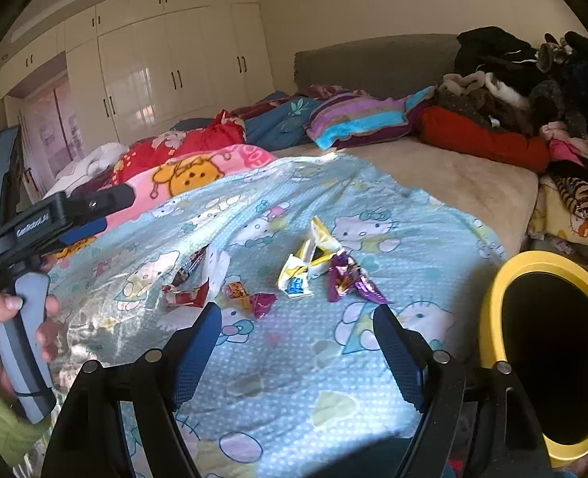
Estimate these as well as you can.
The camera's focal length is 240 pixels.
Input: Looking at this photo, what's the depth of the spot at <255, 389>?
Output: 173 millimeters.
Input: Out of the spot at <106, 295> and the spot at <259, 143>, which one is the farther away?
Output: The spot at <259, 143>.
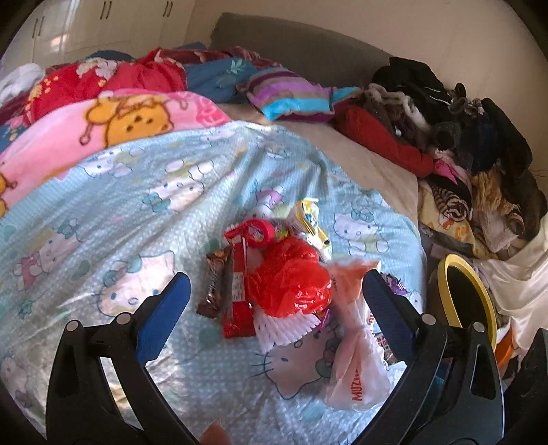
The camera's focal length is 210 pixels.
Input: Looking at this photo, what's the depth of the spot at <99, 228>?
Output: 196 millimeters.
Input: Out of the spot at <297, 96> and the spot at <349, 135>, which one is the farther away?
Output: The spot at <349, 135>.
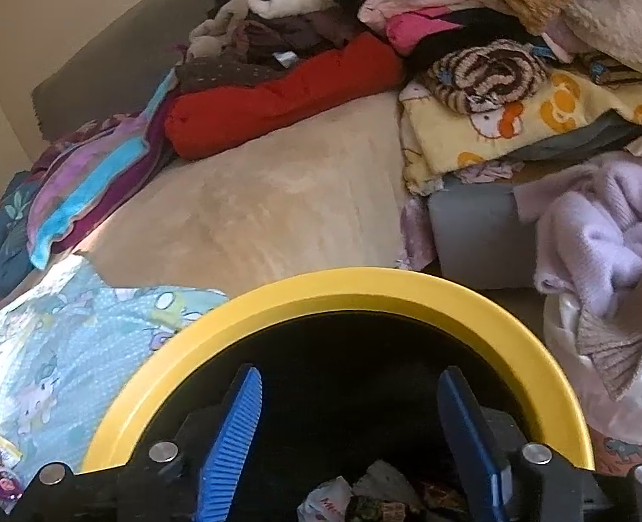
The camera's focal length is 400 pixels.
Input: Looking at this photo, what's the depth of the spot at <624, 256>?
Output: 305 millimeters.
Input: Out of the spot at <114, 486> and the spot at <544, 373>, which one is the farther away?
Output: The spot at <544, 373>.
